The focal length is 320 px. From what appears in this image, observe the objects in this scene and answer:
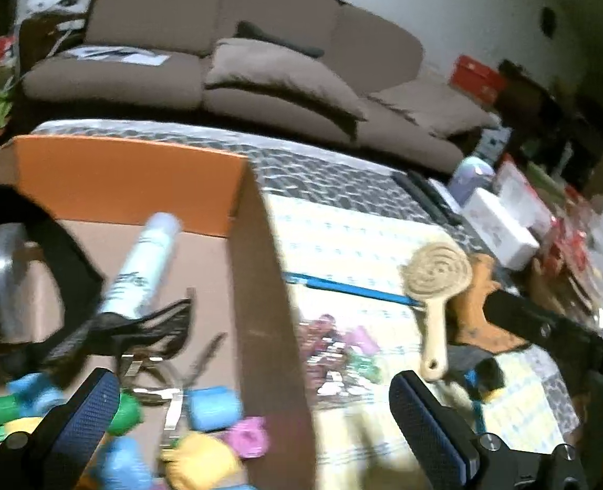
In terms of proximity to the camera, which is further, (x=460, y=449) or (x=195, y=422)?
(x=195, y=422)

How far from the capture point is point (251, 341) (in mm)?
217

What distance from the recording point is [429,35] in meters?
1.734

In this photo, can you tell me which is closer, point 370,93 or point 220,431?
point 220,431

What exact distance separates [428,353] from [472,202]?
1.483ft

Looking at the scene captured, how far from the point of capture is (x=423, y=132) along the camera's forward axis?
4.426 feet

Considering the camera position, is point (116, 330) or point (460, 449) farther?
point (116, 330)

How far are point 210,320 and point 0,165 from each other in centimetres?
24.2

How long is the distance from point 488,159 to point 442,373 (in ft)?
6.997

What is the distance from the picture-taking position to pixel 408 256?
45.6cm

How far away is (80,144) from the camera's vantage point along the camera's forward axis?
9.18 inches

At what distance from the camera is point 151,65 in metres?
0.838

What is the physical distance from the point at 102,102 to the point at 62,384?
929 millimetres

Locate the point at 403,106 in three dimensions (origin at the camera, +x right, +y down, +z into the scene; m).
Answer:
(0.531, -0.701, 1.487)

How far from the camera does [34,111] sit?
0.735 metres

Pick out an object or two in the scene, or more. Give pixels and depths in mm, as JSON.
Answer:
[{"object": "white tube", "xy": [141, 271], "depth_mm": 219}, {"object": "orange cardboard box", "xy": [131, 176], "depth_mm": 267}]

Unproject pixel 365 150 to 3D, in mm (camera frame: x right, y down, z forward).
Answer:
(253, -367, 1210)

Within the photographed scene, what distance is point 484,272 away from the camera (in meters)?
0.348
